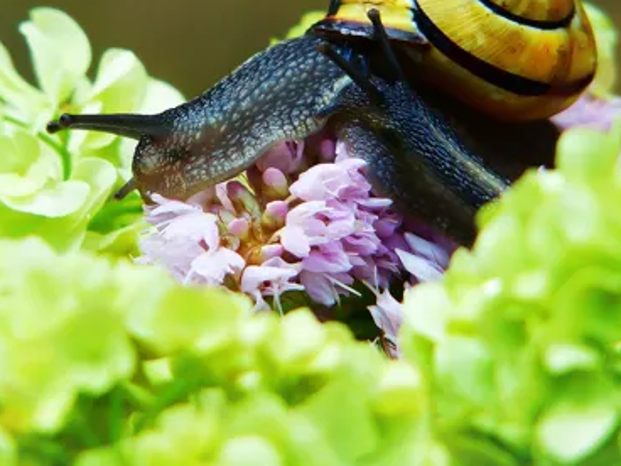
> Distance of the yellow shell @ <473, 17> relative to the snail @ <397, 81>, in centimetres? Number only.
0.8
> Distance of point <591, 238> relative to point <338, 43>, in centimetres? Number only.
4.5
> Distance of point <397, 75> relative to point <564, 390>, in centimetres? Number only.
4.3
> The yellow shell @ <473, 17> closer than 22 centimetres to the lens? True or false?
true
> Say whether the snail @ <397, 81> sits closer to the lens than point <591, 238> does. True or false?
false
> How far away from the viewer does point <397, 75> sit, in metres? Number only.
0.124
